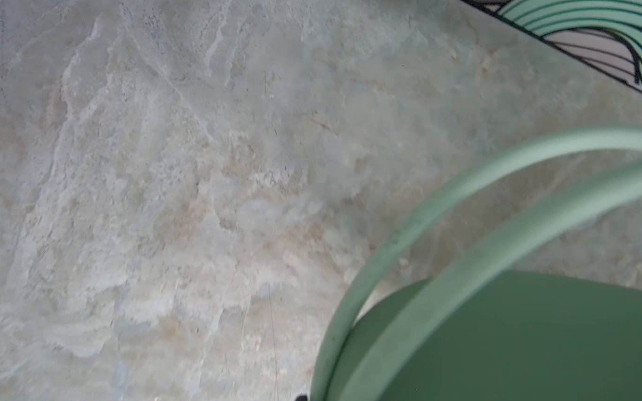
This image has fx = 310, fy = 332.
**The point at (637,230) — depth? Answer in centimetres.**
29.0 centimetres.

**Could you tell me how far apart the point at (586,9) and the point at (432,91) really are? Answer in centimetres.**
14.6 centimetres.

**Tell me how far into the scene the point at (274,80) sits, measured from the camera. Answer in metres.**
0.252 metres.

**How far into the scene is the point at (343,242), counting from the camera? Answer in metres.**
0.245 metres.

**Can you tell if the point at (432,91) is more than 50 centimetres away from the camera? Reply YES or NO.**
NO.

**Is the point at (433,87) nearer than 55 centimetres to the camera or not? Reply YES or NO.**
YES.

